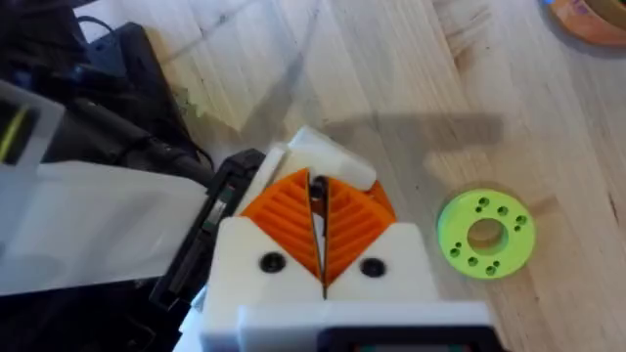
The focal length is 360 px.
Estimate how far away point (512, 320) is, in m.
0.373
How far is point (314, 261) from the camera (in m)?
0.148
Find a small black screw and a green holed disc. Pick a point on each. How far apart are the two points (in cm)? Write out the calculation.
Small black screw: at (272, 262), depth ≈ 13.9 cm
Green holed disc: at (487, 258), depth ≈ 34.9 cm
Difference in the image plane ≈ 19.0 cm
Depth difference = 34.9 - 13.9 = 21.0 cm
Total distance = sqrt(difference in the image plane^2 + depth difference^2) = sqrt(19.0^2 + 21.0^2) = 28.3 cm
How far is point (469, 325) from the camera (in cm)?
10.7
